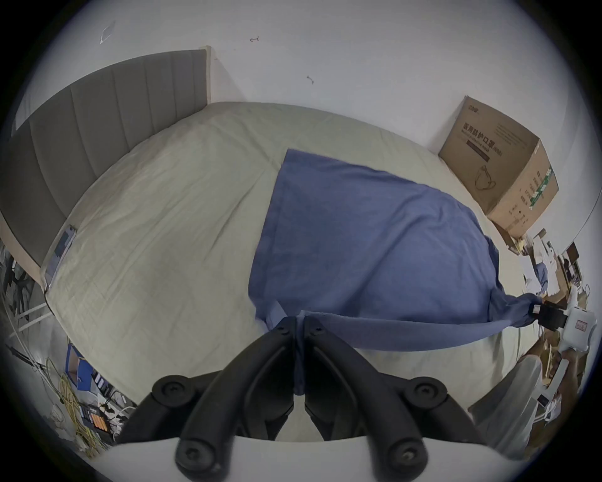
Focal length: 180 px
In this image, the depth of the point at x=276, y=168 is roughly 355 mm.
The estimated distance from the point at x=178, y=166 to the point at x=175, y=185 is 83 mm.
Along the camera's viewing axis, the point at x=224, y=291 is 191 mm out.
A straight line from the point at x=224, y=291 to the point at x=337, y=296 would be 136 mm long.
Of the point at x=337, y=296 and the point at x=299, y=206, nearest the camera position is the point at x=337, y=296.
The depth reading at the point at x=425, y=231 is 319 mm.
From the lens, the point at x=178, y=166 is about 324 mm away.
